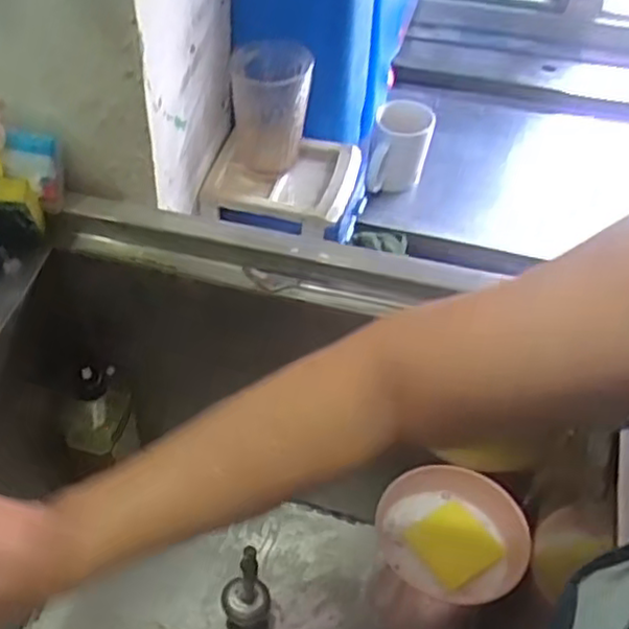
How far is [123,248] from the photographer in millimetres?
672

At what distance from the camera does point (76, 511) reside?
13.85 inches

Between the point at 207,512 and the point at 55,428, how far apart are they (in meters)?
0.462

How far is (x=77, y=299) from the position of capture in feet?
2.214

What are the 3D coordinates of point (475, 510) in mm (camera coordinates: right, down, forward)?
(169, 219, 784)

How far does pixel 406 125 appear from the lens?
1.095 m

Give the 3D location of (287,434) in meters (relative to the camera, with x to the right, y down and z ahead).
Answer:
(-0.017, 0.066, 0.375)

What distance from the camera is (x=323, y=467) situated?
0.380 metres

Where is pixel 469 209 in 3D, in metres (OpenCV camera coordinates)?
(0.219, -0.147, 1.147)

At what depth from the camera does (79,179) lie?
2.258 feet

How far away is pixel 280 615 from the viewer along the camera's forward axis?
2.778ft

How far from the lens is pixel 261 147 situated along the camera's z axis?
0.908 metres

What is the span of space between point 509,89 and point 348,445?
1.195m

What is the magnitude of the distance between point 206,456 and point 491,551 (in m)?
0.500

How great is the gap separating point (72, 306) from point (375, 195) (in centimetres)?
57.1

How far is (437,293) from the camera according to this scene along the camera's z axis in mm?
638
